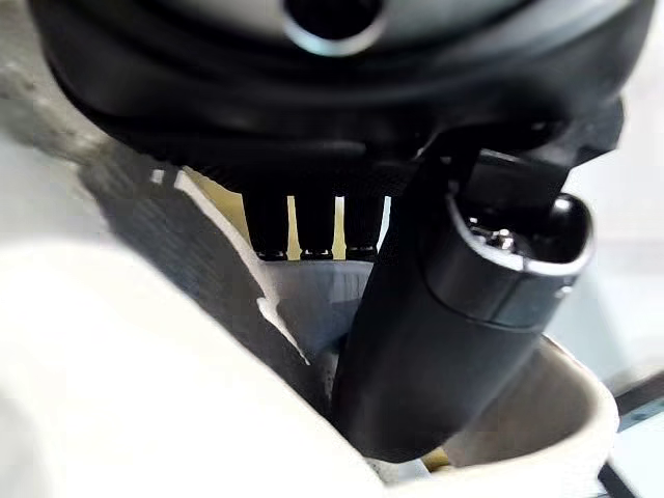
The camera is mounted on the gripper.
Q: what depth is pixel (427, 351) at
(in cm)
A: 6.0 centimetres
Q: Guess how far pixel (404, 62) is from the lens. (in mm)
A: 43 millimetres
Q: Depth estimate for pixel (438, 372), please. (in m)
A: 0.063 metres
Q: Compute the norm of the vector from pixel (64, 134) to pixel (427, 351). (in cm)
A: 11.3 centimetres
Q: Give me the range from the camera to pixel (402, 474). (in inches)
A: 3.3 inches
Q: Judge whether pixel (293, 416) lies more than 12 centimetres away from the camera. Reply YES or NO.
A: NO
